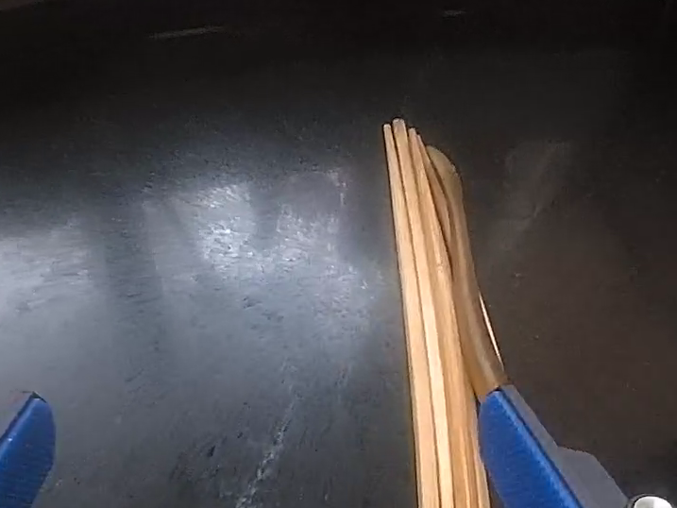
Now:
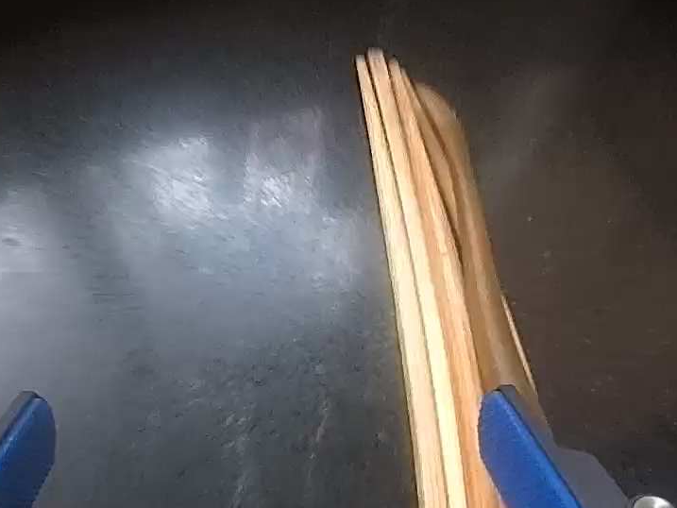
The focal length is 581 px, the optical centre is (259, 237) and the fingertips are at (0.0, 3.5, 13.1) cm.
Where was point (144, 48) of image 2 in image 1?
[201, 110]
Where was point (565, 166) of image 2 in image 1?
[563, 231]
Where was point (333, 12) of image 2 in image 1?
[367, 87]
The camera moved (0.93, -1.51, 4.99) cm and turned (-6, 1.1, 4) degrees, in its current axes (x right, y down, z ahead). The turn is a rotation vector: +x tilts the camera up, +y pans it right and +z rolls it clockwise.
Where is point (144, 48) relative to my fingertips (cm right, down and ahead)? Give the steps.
Same point in image 1: (201, 110)
Lens distortion: too large to triangulate
Depth ≈ 23.7 cm
Right of the camera ≈ -4.9 cm
Down from the camera ≈ -8.1 cm
Offset = (right, down, depth) - fingertips = (-4.9, -8.1, 23.7) - (0.0, 3.5, 13.1) = (-4.9, -11.6, 10.6) cm
Would closing now pinch that exact spot? no
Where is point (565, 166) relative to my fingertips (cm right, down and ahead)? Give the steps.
Same point in image 1: (563, 231)
Lens distortion: too large to triangulate
Depth ≈ 20.8 cm
Right of the camera ≈ 12.2 cm
Down from the camera ≈ -2.8 cm
Offset = (right, down, depth) - fingertips = (12.2, -2.8, 20.8) - (0.0, 3.5, 13.1) = (12.2, -6.3, 7.7) cm
Would closing now pinch that exact spot? no
